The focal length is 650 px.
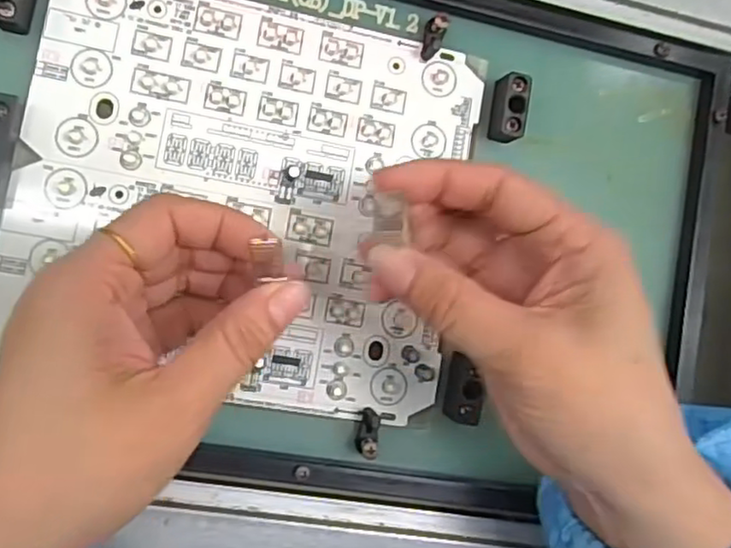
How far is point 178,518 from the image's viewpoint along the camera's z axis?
10.63 inches

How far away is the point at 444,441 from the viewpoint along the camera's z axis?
30.4 centimetres

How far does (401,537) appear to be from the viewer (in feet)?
0.962

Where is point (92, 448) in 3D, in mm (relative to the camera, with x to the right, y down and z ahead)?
(-74, 47, 175)

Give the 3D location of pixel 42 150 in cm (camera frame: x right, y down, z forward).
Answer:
(-13.6, -5.2, 26.1)

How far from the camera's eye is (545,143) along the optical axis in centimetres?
31.8

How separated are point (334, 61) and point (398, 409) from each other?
0.161 m

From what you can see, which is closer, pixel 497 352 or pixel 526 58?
pixel 497 352

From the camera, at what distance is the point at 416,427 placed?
0.305m

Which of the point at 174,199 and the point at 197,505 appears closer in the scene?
the point at 174,199

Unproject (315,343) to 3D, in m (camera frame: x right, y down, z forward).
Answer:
(-0.023, 0.030, 0.291)

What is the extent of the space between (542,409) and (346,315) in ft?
0.361

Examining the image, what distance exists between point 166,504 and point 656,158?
281 millimetres

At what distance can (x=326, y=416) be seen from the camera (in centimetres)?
29.5

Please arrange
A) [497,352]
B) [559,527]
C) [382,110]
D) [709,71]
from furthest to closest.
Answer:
[709,71]
[382,110]
[559,527]
[497,352]

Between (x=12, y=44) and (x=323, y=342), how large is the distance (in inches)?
7.29

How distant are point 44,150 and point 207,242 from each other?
3.96 inches

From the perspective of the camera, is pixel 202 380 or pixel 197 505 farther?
pixel 197 505

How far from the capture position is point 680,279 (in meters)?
0.330

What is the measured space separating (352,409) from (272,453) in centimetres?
4.1

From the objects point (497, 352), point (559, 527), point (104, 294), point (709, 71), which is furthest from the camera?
point (709, 71)

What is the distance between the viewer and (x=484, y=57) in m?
0.309

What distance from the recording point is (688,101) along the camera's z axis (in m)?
0.332
